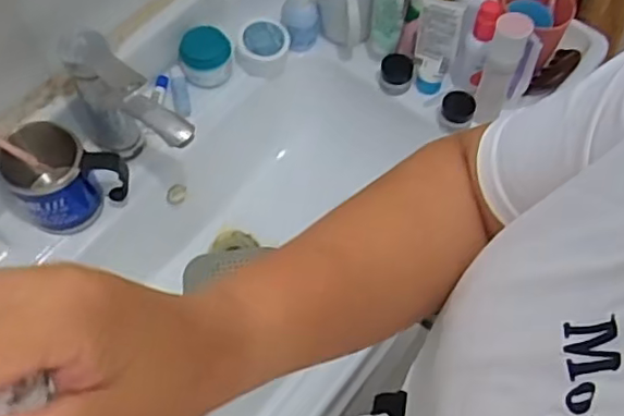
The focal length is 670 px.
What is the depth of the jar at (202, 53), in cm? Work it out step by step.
Endpoints: (205, 25), (205, 88)
Physical span ≈ 8.1 cm
Apparent span = 88 - 25 = 63 px
Distance = focal length * physical span / apparent span = 670 * 8.1 / 63 = 86.1 cm
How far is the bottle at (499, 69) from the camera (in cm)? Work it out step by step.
Endpoints: (518, 13), (475, 126)
Physical span ≈ 14.1 cm
Apparent span = sqrt((518 - 475)^2 + (126 - 13)^2) = 121 px
Distance = focal length * physical span / apparent span = 670 * 14.1 / 121 = 78.1 cm
